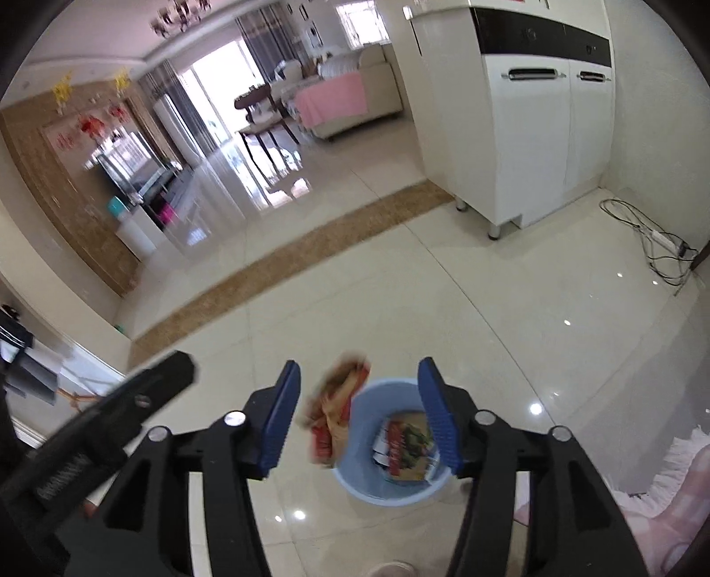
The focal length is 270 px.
1. So how far is the white cabinet seen at <523, 133> from the point at <302, 136>? Use a full sentence.
The distance from the white cabinet seen at <523, 133> to the point at <302, 136> is 2.49 m.
2. So how far is the tile floor seen at <510, 320> from the point at <227, 268>? Use a full sentence.
The distance from the tile floor seen at <510, 320> to the point at <227, 268> is 1.37 m.
3. So how far is the point at <531, 224> from the point at <266, 255>? Use a full sentence.
The distance from the point at <531, 224> to the point at <266, 255> is 1.26 m.
4. So how far is the point at <301, 135> from the point at <397, 229>? Use a full sentence.
The distance from the point at <301, 135> to the point at <397, 229> is 2.16 m.
5. Check whether the distance from the camera to the white cabinet seen at <523, 133> exceeds 0.34 m. Answer yes or no.
Yes.
6. Less than 0.4 m between the lens and the tile floor seen at <510, 320>? Answer yes or no.
No.
7. For this photo, is the point at <397, 229> or the point at <227, 268> closer to the camera? Use a full sentence.
Of the point at <397, 229> and the point at <227, 268>, the lower depth value goes to the point at <397, 229>.
